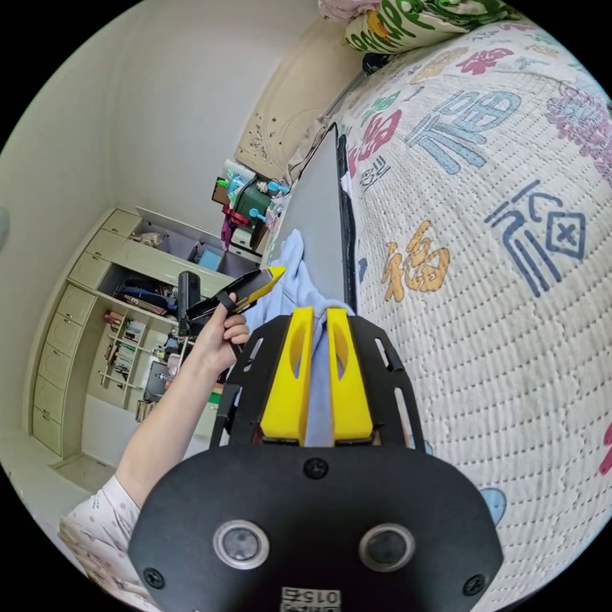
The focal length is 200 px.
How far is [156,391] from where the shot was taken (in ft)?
10.865

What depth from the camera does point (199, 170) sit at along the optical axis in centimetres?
295.6

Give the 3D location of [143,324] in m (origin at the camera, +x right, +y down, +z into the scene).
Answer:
(-3.685, 0.362, 3.691)

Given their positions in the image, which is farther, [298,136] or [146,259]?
[146,259]

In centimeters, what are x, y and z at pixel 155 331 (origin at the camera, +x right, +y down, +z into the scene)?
(-354.0, 54.7, 392.6)

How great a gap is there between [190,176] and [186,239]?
1742 millimetres

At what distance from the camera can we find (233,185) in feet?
9.899

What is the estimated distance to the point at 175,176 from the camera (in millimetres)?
2971

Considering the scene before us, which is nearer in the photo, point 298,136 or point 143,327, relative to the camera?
point 298,136

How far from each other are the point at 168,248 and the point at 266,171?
302.7 cm

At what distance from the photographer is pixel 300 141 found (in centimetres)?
252.3

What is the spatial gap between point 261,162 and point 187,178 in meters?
1.534

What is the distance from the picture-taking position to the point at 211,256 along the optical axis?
4.588 m

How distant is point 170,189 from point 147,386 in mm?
4112

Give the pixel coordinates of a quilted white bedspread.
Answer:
(490, 287)

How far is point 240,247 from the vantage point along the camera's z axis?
142.17 inches

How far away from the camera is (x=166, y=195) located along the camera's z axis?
3.279m
